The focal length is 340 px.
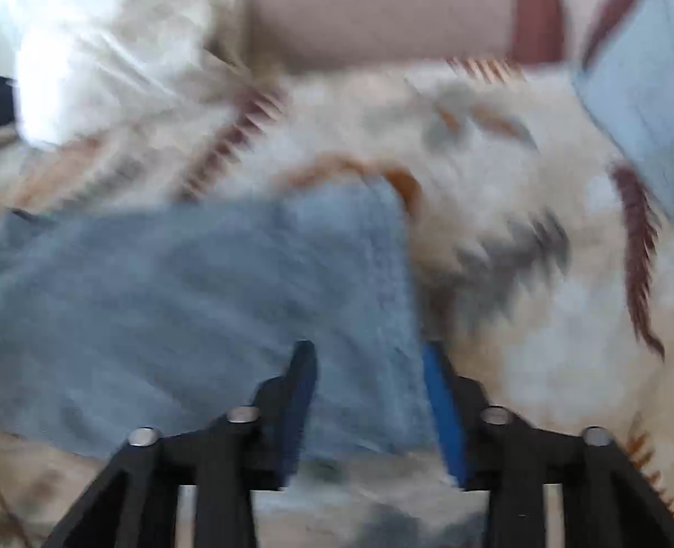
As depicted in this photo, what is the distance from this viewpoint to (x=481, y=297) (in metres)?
0.182

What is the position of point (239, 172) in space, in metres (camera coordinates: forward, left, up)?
(0.285, 0.088, 0.088)

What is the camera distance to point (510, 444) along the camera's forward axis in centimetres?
6.3

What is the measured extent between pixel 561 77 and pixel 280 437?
1.750ft

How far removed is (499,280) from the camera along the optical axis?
0.185m

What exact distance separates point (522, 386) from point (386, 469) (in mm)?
81

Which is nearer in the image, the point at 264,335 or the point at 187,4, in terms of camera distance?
the point at 264,335

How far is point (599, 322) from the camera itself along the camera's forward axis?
16.1 cm

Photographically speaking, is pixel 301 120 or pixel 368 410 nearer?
pixel 368 410

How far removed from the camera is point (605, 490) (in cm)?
4.4

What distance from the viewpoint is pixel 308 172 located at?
27.7 centimetres

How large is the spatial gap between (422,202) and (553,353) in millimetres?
146

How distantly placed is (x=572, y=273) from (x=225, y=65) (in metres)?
0.373

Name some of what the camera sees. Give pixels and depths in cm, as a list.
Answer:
- blanket [563, 336]: 16.0 cm

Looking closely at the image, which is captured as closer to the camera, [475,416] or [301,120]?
[475,416]

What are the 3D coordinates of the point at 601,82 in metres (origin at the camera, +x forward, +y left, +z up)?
(0.273, -0.320, 0.234)

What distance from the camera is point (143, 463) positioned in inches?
2.34

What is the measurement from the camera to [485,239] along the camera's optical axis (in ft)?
0.727
